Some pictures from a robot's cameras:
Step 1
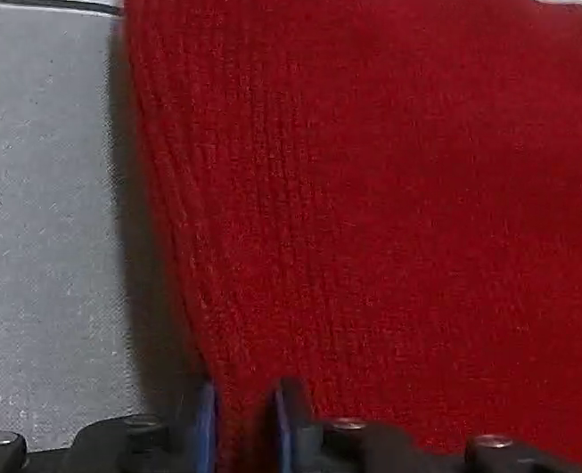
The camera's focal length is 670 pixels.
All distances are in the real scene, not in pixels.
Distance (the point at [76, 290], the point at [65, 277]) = 6 mm.
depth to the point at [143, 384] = 223 mm.
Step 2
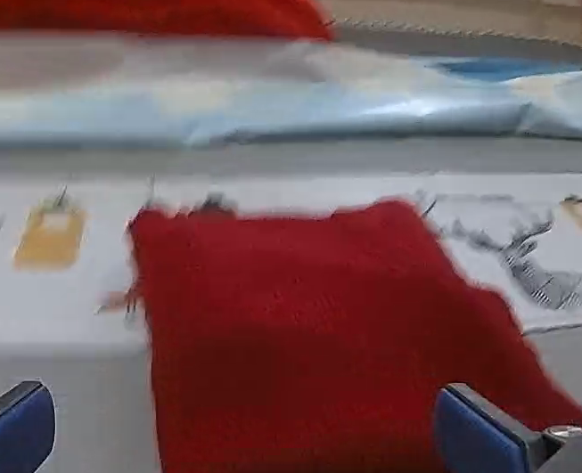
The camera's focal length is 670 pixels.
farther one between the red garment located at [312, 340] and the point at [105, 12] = The point at [105, 12].
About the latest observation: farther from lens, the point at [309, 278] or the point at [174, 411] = The point at [309, 278].
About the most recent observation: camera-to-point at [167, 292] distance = 458 mm.
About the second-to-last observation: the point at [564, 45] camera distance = 342 mm.
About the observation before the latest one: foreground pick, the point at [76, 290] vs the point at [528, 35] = The point at [76, 290].
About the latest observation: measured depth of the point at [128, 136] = 860 mm.
